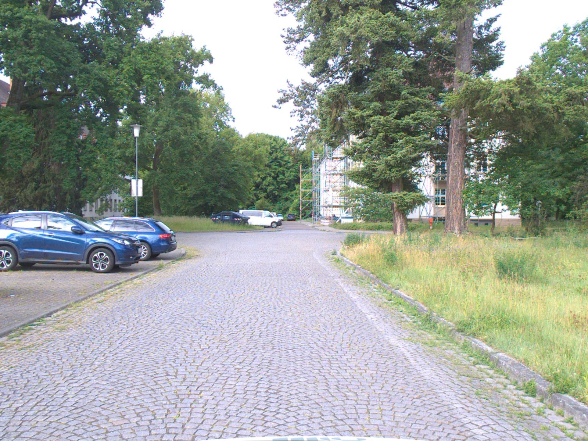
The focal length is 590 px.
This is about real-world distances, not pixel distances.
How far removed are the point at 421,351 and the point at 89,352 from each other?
3.78 m

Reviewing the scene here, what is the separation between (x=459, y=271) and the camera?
42.3ft

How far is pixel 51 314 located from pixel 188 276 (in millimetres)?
5768

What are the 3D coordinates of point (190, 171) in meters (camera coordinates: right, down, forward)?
(-12.22, -5.54, 70.11)

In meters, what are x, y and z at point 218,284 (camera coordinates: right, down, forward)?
(-1.65, 1.34, 13.01)

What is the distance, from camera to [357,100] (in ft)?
95.8

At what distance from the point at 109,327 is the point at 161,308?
159 cm

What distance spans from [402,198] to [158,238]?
12.0 metres

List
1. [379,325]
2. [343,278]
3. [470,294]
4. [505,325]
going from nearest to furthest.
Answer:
[505,325]
[379,325]
[470,294]
[343,278]

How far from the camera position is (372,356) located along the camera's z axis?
6528mm

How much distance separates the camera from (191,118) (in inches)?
2765

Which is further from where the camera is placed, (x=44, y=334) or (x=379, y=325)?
(x=379, y=325)

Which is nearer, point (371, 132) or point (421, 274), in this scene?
point (421, 274)

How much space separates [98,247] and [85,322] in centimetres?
786

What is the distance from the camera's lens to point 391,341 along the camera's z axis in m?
7.54

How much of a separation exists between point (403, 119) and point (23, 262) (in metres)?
17.9

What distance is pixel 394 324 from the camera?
8.97 m

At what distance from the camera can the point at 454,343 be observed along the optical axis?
7.87 meters

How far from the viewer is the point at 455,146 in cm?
2780

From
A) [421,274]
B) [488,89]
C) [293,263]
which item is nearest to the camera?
[421,274]

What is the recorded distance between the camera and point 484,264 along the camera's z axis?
14.8 metres

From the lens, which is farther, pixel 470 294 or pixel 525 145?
pixel 525 145

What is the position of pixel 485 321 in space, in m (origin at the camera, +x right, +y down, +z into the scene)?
(2.47, 1.24, 7.68)
